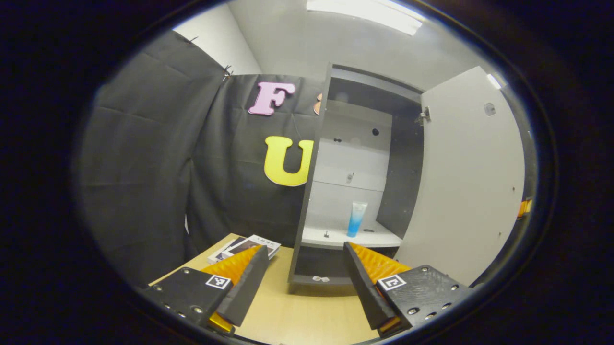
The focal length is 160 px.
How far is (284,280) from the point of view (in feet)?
1.818

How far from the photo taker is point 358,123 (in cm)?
74.2

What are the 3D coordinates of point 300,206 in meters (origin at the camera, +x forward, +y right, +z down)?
(0.969, -0.035, 0.240)

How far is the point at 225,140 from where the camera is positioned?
3.184 ft

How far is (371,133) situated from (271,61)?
2757mm

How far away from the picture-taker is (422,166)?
17.25 inches

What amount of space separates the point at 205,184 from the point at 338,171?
896 millimetres

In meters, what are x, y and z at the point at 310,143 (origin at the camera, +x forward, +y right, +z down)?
(0.965, 0.030, -0.222)

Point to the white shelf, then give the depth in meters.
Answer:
[379,237], 0.499 meters

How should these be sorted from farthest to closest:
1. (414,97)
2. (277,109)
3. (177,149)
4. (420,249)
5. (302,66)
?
(302,66), (277,109), (177,149), (414,97), (420,249)

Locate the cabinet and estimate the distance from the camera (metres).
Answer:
(355,143), 0.744 metres

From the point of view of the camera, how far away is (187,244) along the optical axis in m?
0.825

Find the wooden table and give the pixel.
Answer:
[297,316]

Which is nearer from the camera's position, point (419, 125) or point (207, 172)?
point (419, 125)

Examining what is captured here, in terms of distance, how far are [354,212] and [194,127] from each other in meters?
1.150

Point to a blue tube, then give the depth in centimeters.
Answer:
(357, 219), 48.6 centimeters

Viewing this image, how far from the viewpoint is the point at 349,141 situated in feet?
2.442

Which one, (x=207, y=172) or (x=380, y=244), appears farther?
(x=207, y=172)

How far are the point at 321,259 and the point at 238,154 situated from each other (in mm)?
888

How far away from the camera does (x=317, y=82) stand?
3.404 ft

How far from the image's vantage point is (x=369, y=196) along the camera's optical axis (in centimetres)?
74.3
